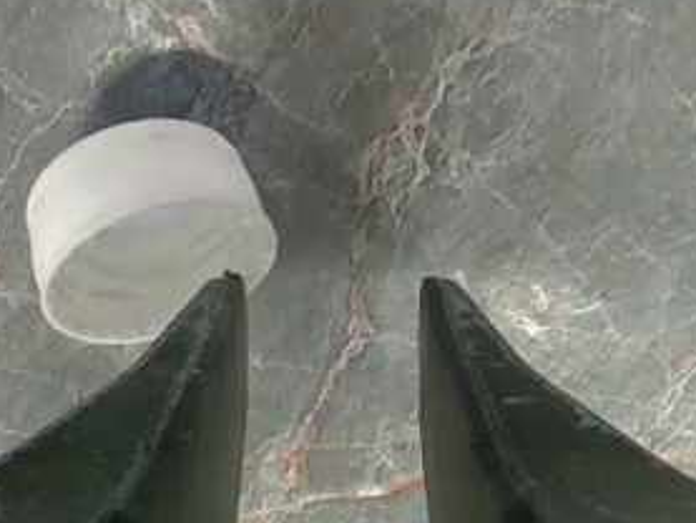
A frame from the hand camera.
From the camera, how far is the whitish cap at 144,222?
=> The whitish cap at 144,222 lies at roughly 0.138 meters from the camera.
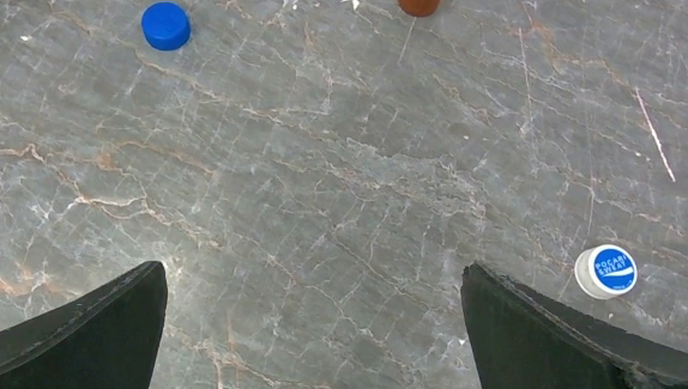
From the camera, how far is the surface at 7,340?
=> The surface at 7,340 lies at roughly 0.085 meters from the camera.
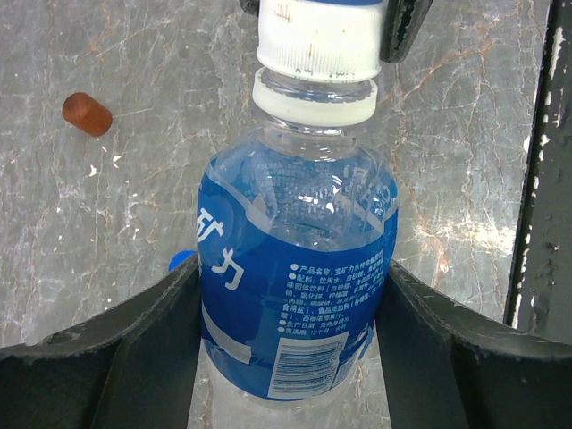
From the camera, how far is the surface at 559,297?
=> The surface at 559,297 lies at roughly 0.245 meters from the camera.
